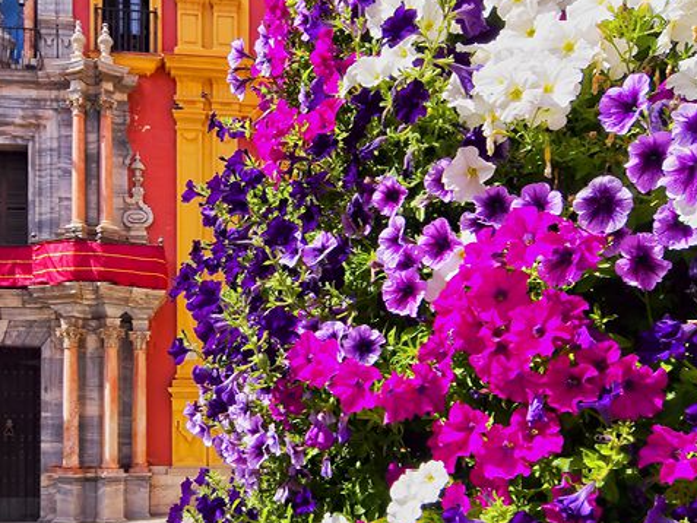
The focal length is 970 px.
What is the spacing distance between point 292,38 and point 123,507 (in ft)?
36.8

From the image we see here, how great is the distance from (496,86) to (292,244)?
0.73 m

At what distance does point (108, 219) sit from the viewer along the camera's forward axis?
13490 mm

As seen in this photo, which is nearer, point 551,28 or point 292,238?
point 551,28

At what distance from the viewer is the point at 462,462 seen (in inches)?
77.4

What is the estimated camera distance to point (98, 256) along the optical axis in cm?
1292

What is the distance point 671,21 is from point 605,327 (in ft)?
1.88

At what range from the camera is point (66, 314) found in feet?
42.9

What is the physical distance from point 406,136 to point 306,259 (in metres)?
0.37

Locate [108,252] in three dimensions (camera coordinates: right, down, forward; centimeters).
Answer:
(-329, -13, 1306)

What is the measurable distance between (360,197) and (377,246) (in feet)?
0.42

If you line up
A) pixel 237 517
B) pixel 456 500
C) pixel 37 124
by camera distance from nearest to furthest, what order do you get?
1. pixel 456 500
2. pixel 237 517
3. pixel 37 124

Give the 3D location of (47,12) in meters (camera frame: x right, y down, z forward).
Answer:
(-4.44, -3.68, 13.89)

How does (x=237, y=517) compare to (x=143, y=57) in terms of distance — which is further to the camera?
(x=143, y=57)

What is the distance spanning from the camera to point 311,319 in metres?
2.29

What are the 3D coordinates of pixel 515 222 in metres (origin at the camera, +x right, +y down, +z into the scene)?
(0.29, -0.07, 1.75)

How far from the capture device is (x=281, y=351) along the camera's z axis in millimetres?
2352

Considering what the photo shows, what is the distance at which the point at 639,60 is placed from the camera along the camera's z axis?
1.93 m

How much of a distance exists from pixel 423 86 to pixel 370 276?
18.6 inches

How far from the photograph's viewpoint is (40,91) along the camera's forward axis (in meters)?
13.7

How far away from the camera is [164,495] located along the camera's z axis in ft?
44.1

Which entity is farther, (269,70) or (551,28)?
(269,70)

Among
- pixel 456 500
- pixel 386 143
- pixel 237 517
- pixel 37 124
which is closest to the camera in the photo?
pixel 456 500
